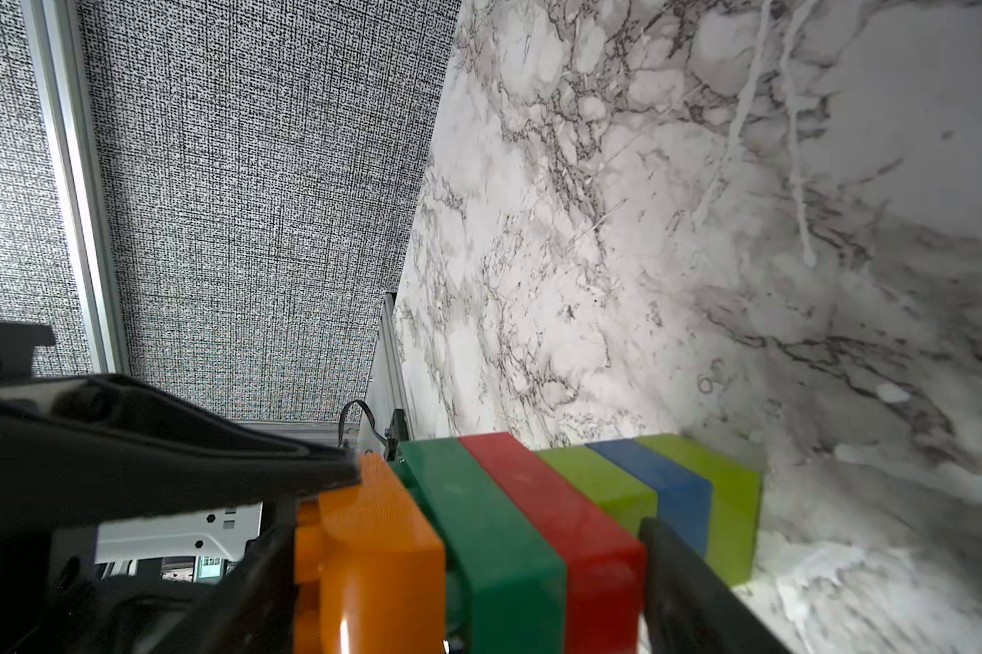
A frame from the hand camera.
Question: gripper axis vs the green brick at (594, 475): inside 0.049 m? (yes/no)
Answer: Yes

